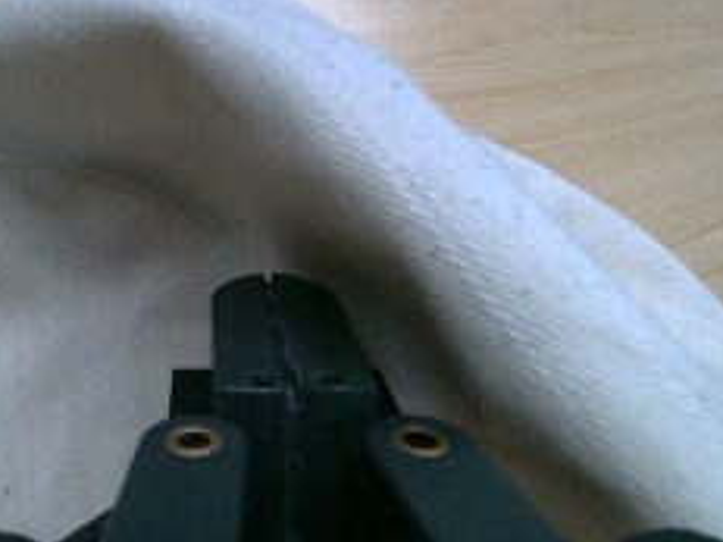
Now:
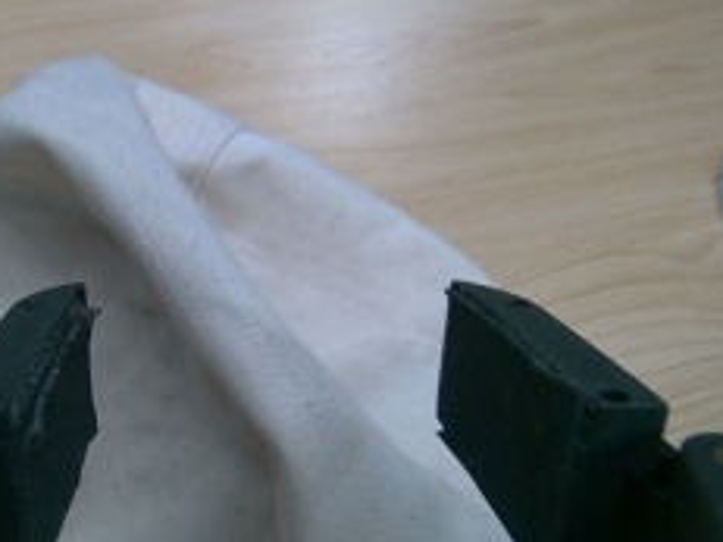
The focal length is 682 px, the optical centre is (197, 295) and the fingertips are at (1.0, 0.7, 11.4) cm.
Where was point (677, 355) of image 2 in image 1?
out of view
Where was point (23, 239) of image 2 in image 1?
[51, 222]
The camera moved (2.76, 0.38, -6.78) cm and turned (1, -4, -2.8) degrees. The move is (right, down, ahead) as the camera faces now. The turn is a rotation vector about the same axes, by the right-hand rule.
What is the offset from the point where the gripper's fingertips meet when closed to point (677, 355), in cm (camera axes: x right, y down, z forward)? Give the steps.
In image 1: out of view, so can't triangulate
Estimated depth ≈ 24.8 cm
Right of the camera = (x - centre x) * depth / focal length = (677 - 197) * 24.8 / 682 = 17.5 cm
Down from the camera = (y - centre y) * depth / focal length = (355 - 295) * 24.8 / 682 = 2.2 cm
Offset = (right, down, depth) - fingertips = (17.5, 2.2, 24.8) - (1.0, 0.7, 11.4) = (16.5, 1.5, 13.4) cm
Between the fingers? no
